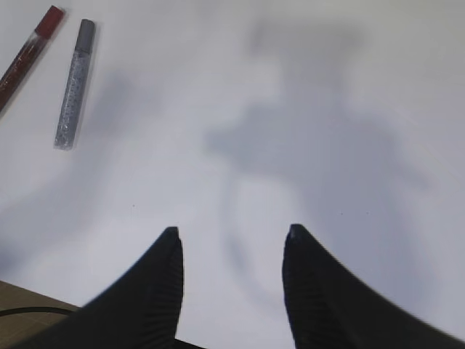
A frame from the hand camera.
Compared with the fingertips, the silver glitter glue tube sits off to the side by 15 cm left.
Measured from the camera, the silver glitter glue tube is 36 cm away.
